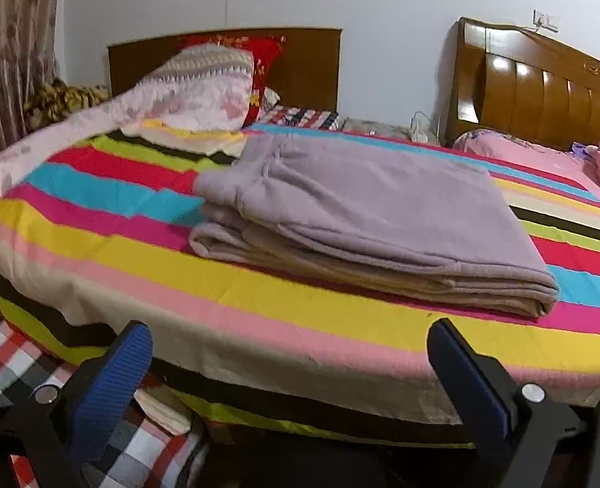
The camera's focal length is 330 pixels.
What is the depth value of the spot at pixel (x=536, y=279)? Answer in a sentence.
The spot at pixel (x=536, y=279) has a depth from the camera of 21.2 centimeters.

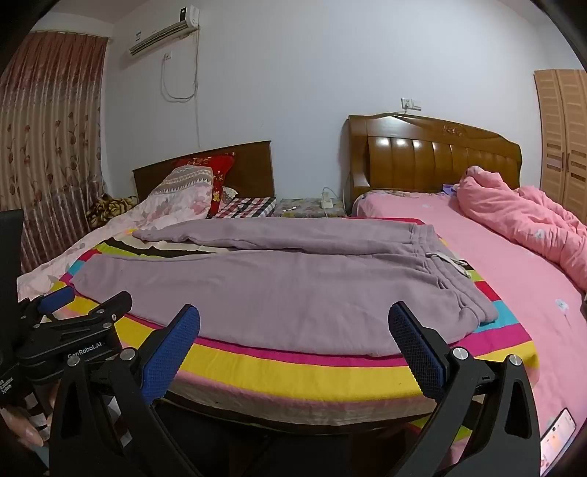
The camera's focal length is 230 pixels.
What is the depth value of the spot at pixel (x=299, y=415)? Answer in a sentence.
The spot at pixel (x=299, y=415) has a depth from the camera of 19.9 centimeters.

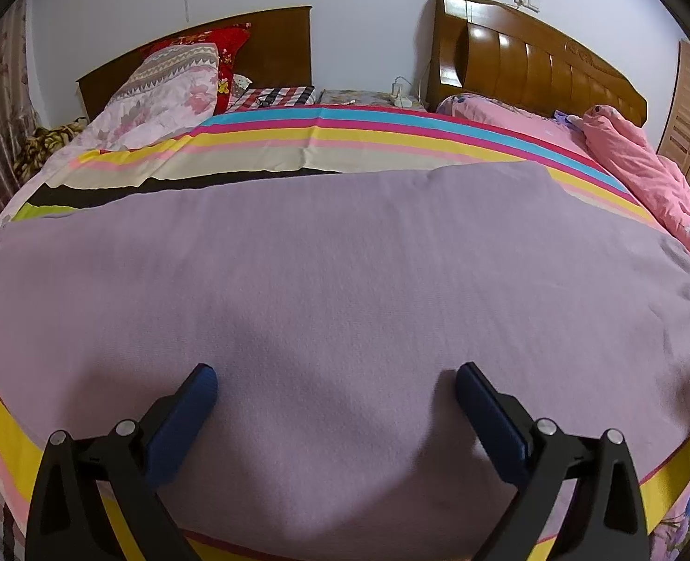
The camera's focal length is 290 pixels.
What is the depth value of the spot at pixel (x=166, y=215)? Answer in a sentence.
The spot at pixel (x=166, y=215) has a depth from the camera of 17.9 centimeters.

